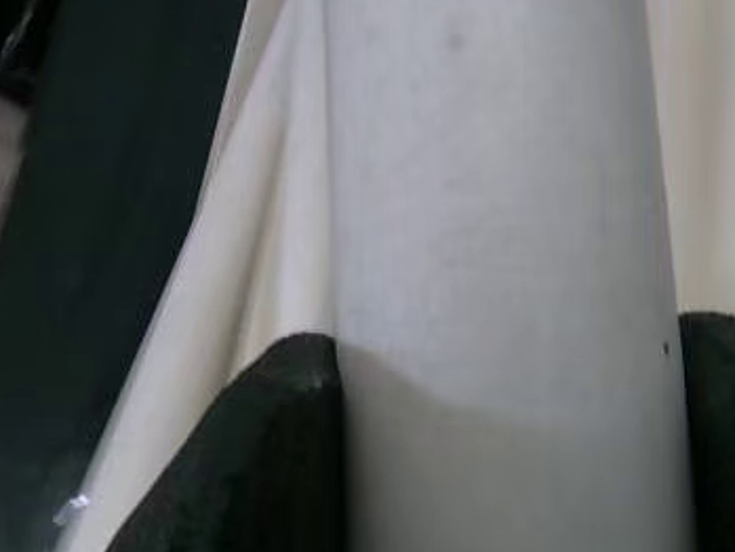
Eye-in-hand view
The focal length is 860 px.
- measured depth of pixel x=479, y=329: 7.8 centimetres
- lens-to-pixel x=453, y=68 distance: 8.2 centimetres
- pixel x=506, y=209 depth estimate: 7.8 centimetres
